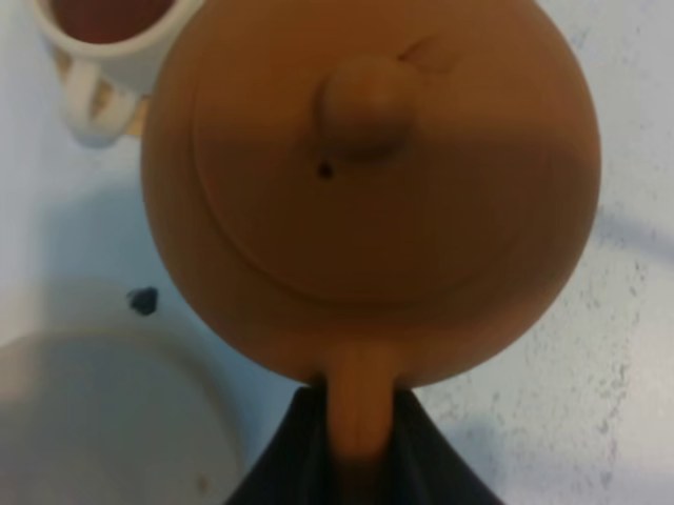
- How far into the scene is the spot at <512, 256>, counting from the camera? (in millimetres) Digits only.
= 96
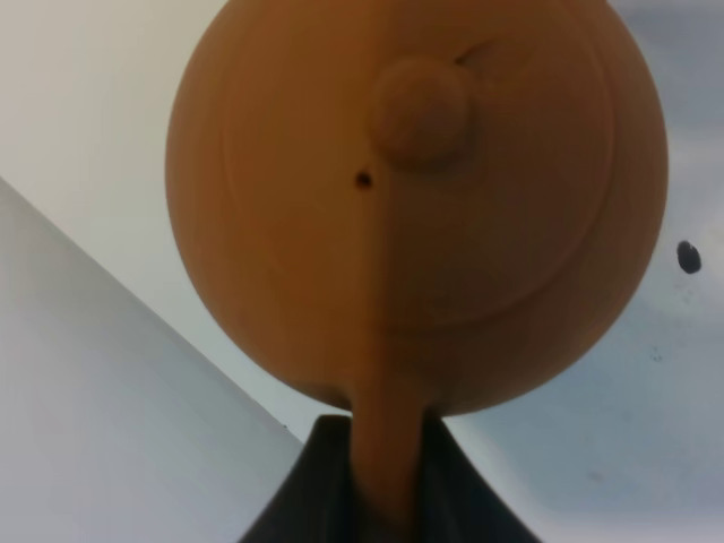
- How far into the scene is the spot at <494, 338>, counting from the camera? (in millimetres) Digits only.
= 95
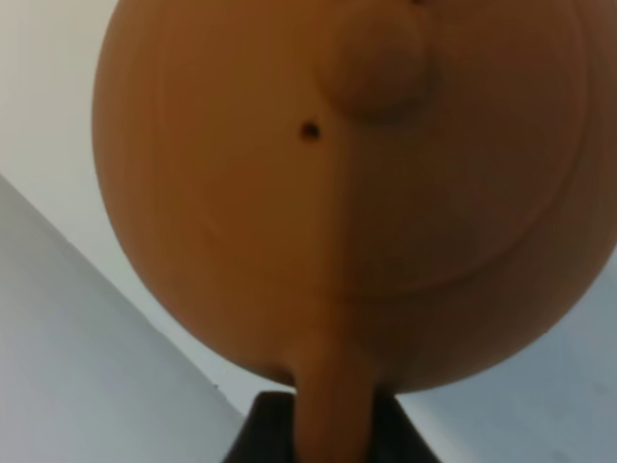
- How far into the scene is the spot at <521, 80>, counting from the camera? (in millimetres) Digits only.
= 94
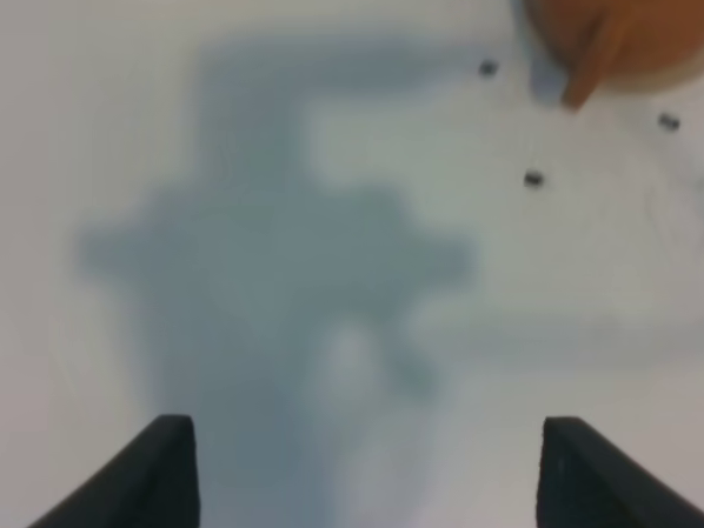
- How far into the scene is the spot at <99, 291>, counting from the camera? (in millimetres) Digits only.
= 370
